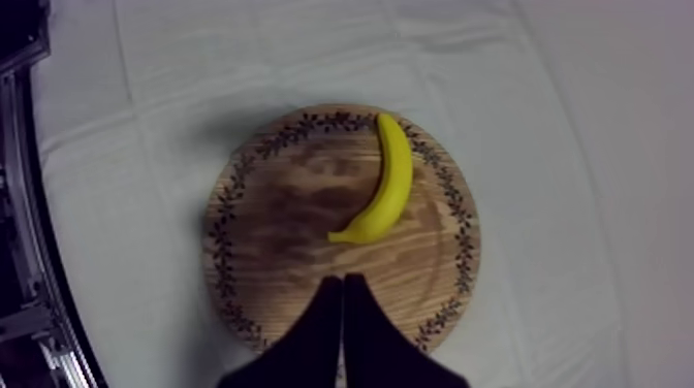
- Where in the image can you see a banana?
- (387, 185)
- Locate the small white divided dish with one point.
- I can't spot any small white divided dish.
